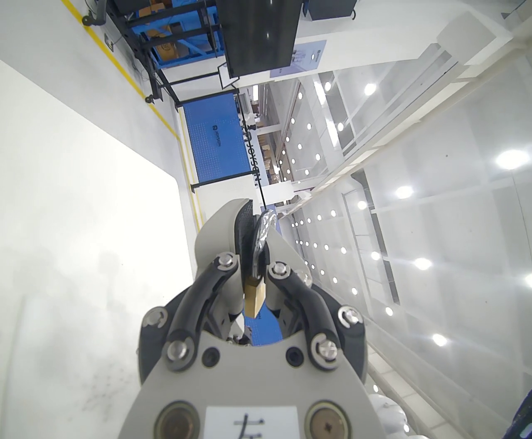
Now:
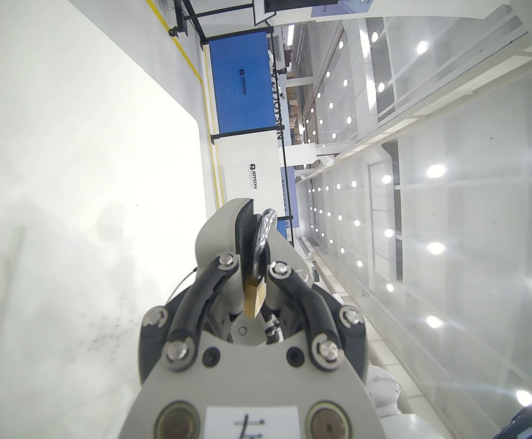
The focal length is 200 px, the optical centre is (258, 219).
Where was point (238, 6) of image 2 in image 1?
[206, 74]
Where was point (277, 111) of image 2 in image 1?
[252, 156]
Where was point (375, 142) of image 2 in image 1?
[345, 174]
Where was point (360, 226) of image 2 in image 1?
[347, 253]
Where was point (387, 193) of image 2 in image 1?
[365, 218]
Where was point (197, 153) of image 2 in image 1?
[178, 206]
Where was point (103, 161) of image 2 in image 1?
[92, 228]
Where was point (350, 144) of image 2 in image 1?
[323, 178]
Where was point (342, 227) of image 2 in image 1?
[330, 256]
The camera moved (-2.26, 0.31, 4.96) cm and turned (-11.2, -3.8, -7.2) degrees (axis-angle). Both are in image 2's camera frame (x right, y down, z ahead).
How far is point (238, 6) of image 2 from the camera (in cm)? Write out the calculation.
In image 1: (206, 74)
Lens distortion: too large to triangulate
Depth by eye ≈ 238.5 cm
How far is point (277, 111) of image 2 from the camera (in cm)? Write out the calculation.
In image 1: (252, 156)
Lens distortion: small
Corrected for the turn = (252, 156) rotated by (11.2, 3.8, 7.2) degrees = (277, 110)
Shift in y = 110 - 111 = -1 px, too small to triangulate
Depth by eye ≈ 331.1 cm
